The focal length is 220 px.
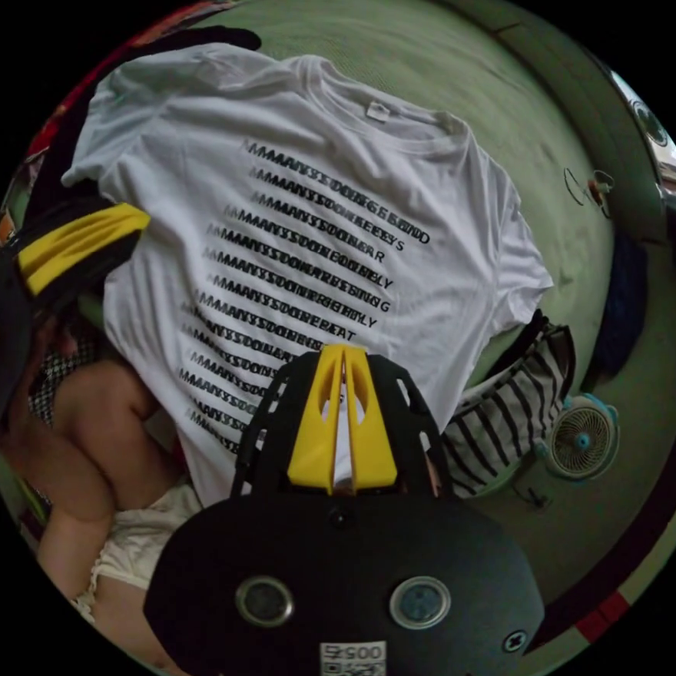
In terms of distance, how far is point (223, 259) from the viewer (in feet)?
0.73

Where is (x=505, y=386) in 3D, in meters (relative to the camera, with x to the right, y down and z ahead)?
(0.263, 0.071, 0.268)

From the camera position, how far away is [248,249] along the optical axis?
225 millimetres

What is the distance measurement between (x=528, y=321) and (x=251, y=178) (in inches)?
19.01

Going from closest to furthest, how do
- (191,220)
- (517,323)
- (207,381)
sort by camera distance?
(191,220)
(207,381)
(517,323)

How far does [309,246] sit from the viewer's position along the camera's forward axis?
238 mm

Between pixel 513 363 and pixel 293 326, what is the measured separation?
1.219ft

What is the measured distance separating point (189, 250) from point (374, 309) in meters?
0.24

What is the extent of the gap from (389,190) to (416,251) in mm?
86

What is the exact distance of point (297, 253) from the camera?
0.778 feet

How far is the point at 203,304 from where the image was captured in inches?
8.72

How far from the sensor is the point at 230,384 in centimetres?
24.8

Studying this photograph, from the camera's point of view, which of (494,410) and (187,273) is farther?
(494,410)

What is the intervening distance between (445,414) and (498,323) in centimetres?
17.2

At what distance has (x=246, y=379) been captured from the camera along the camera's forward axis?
0.25m

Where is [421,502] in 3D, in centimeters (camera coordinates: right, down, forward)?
(2.2, 4.3, 4.3)

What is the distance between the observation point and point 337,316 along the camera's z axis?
0.27 metres

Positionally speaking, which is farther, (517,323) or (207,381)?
(517,323)

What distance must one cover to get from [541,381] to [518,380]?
0.04 metres

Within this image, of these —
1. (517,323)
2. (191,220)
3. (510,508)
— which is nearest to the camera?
(191,220)

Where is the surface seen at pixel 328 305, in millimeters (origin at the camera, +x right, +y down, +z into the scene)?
(-12, -40, 261)

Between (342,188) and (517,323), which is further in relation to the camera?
(517,323)

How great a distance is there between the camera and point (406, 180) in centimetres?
22.2
